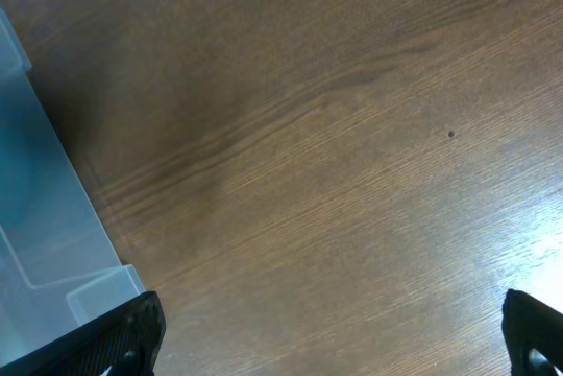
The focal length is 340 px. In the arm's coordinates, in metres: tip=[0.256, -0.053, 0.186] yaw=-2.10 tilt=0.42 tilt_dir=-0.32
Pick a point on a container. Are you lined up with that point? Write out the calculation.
Container: pixel (65, 281)
Where the gripper would land: (347, 223)
Gap right in the picture ≈ -0.265 m
Gap up in the picture ≈ -0.059 m
Picture right, in the arm's axes = (cos(yaw), sin(yaw)) = (cos(-2.10), sin(-2.10)) = (-0.505, -0.863)
Picture up, in the arm's axes = (-sin(yaw), cos(yaw)) = (0.863, -0.505)
Move = gap right × picture right + gap up × picture up = -0.265 × (-0.505, -0.863) + (-0.059) × (0.863, -0.505) = (0.083, 0.258) m
Goal = tip + move = (0.256, -0.053) + (0.083, 0.258) = (0.339, 0.205) m
Length of the move = √(0.083² + 0.258²) = 0.271 m
Lined up (within 0.02 m)? 0.271 ≥ 0.02, so no
